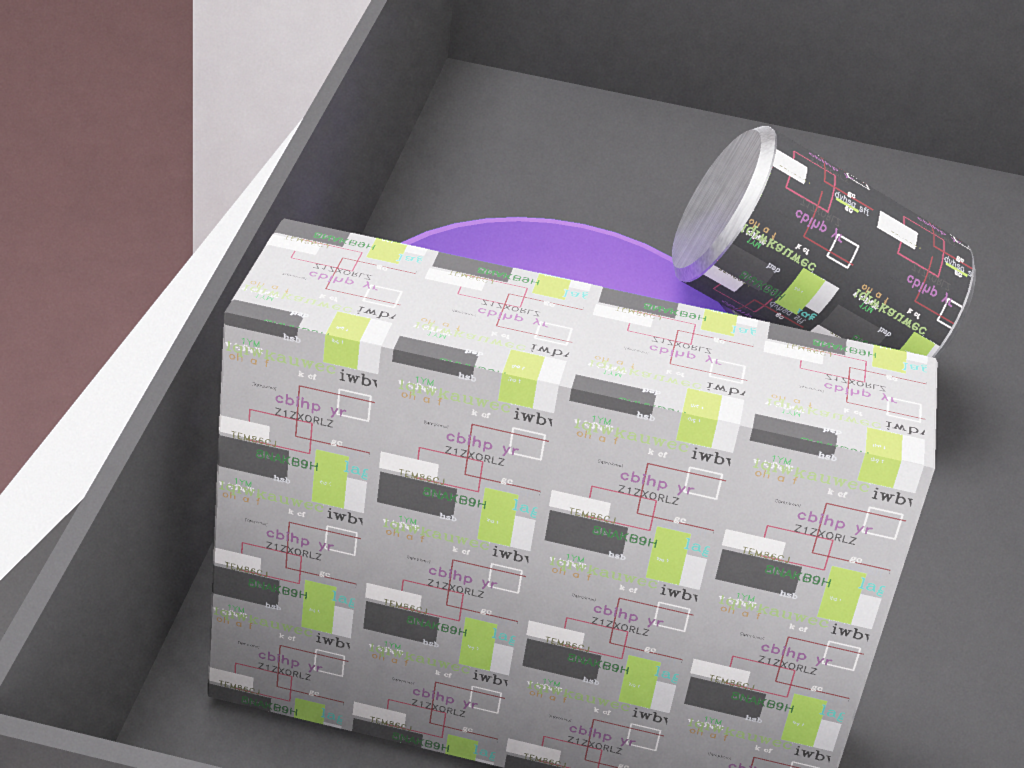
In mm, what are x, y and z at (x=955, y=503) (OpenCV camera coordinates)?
(188, 51, 802)

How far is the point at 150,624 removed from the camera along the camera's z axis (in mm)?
670

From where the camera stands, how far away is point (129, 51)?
278.1cm

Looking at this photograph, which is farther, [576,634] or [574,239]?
[574,239]

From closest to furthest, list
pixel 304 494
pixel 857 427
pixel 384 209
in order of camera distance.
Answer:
1. pixel 857 427
2. pixel 304 494
3. pixel 384 209

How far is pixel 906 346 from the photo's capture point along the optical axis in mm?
783

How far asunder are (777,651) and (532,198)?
387 millimetres

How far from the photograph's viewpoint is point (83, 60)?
2.748 metres

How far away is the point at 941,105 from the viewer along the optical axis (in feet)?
3.264

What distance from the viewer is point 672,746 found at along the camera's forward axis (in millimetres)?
640

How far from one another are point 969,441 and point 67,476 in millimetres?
389

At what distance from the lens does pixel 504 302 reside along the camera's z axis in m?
0.601

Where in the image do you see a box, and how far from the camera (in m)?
[552, 512], 0.595 m

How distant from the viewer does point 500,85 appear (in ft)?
3.356

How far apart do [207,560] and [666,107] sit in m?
0.419

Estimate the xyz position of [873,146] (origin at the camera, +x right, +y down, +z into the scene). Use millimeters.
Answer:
(195, -128, 1017)

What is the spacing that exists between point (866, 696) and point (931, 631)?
48 millimetres

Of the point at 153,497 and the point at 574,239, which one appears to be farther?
the point at 574,239
